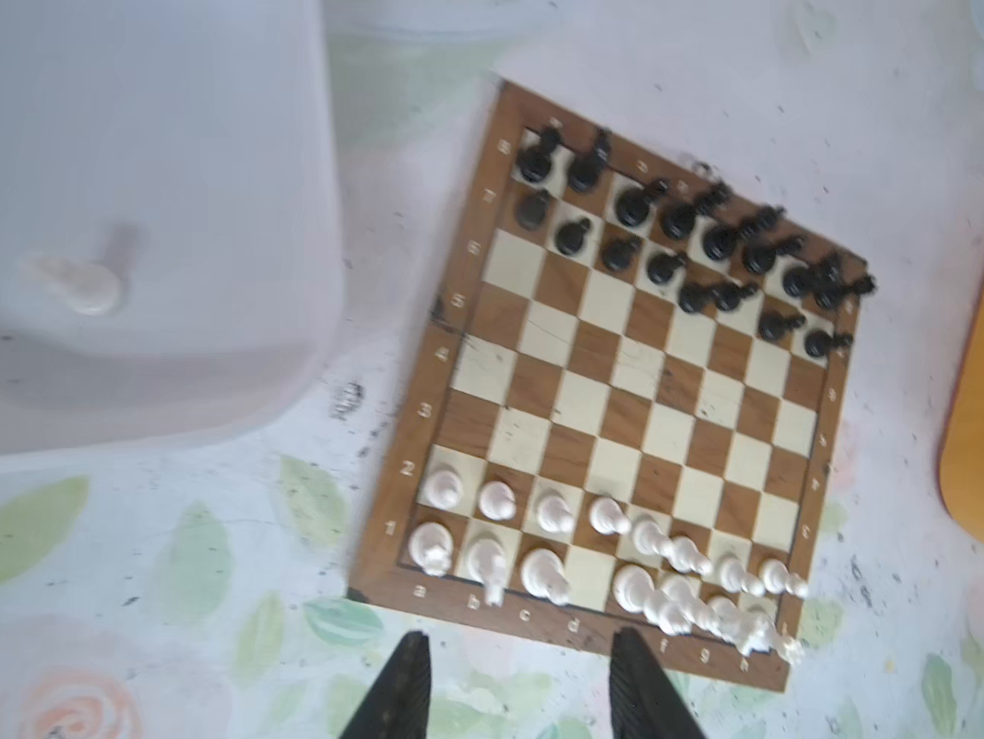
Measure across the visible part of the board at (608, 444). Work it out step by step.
Actual size ≈ 23.9 cm
Edge pixels: (564, 645), (671, 161)
Size in the image = sqrt((671 - 564)^2 + (645 - 161)^2) = 496 px
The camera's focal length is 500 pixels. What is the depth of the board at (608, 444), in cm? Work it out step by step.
Depth = focal length * actual size / size in the image = 500 * 23.9 / 496 = 24.1 cm
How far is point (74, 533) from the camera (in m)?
0.205
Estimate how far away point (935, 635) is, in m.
0.323
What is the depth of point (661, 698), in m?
0.075
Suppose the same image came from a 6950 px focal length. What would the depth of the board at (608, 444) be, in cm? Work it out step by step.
Depth = focal length * actual size / size in the image = 6950 * 23.9 / 496 = 334.9 cm
